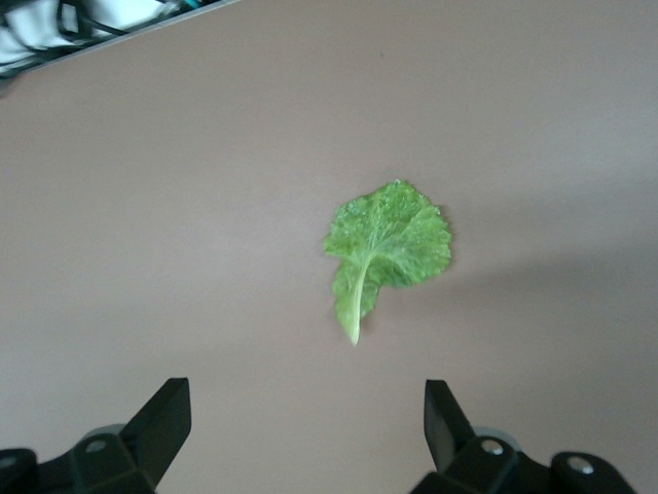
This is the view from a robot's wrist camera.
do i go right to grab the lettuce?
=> yes
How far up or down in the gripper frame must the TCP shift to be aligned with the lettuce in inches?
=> up by 1.6 inches
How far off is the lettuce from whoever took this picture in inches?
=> 16.4 inches
